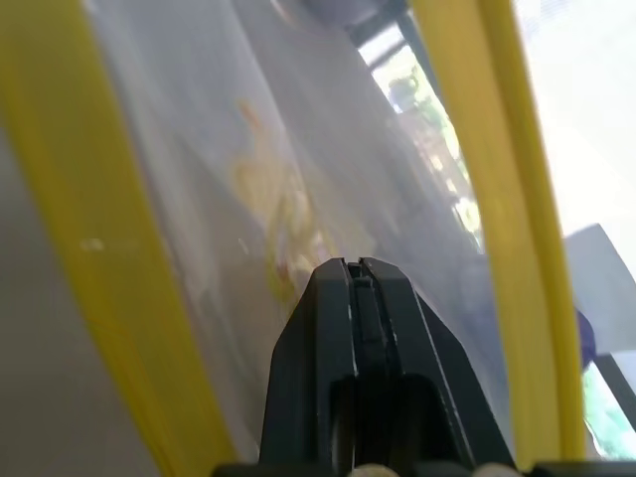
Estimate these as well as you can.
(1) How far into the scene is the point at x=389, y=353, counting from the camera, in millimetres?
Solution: That's 66mm.
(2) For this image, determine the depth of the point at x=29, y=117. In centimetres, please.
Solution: The camera is 9.5cm from the point at x=29, y=117.
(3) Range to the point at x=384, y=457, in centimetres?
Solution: About 6.3cm.
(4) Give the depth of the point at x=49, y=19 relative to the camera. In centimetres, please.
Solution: Somewhere near 9.5cm.
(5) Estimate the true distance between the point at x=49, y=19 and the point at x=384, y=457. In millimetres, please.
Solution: Just about 123mm.
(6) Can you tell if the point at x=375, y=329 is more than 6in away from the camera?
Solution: No
